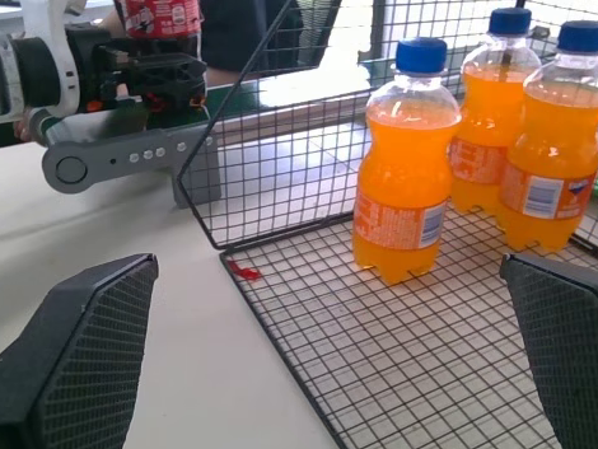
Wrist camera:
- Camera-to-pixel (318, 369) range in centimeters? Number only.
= 29.1
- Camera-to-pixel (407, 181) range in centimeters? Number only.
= 31.1
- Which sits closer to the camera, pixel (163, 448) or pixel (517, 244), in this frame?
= pixel (163, 448)
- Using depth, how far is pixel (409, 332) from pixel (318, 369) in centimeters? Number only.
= 6.5
